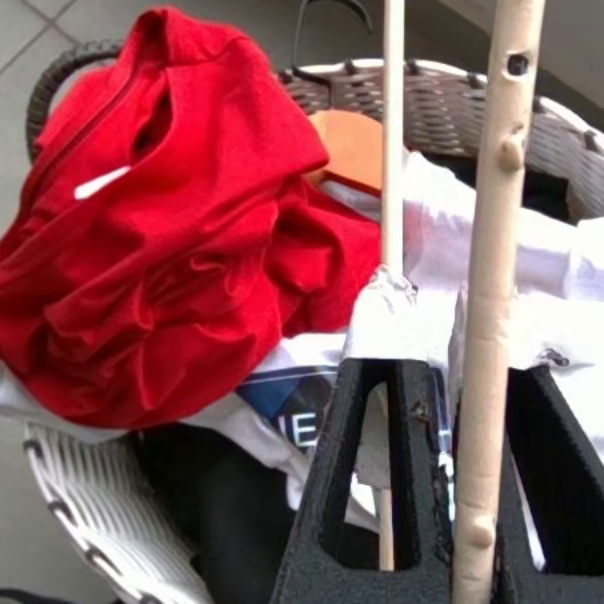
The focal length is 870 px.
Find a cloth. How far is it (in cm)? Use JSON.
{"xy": [178, 258], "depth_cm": 40.2}
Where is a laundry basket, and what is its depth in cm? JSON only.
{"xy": [136, 551], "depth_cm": 49.0}
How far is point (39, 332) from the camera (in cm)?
44.5
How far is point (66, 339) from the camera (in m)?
0.41
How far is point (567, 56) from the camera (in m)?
0.73
